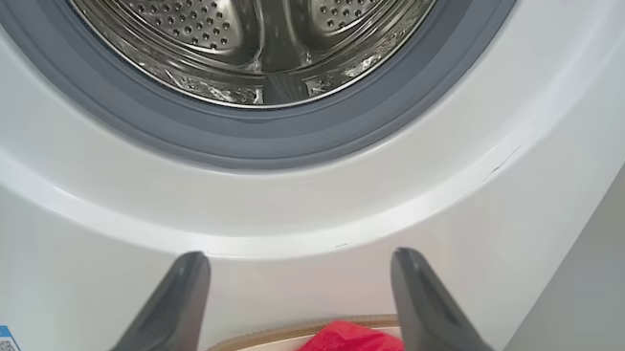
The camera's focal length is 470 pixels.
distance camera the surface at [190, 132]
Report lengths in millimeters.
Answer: 339
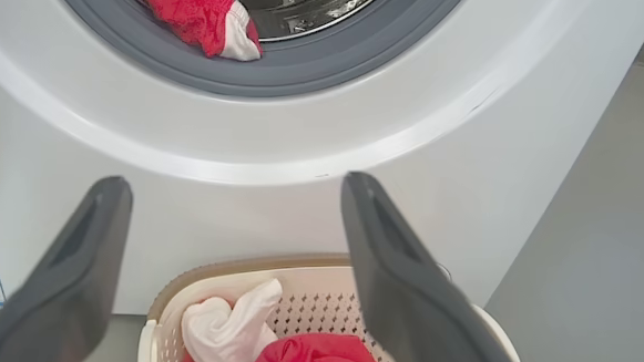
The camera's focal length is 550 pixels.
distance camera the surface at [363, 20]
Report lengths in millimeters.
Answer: 427
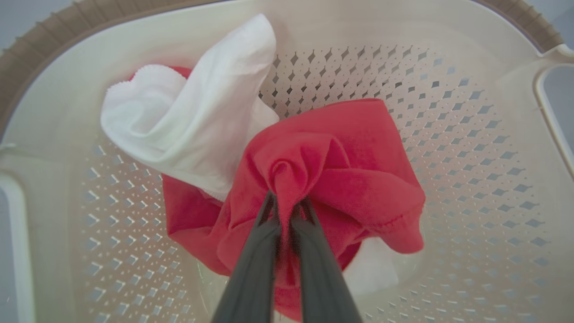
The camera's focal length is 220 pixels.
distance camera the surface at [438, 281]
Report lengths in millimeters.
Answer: 182
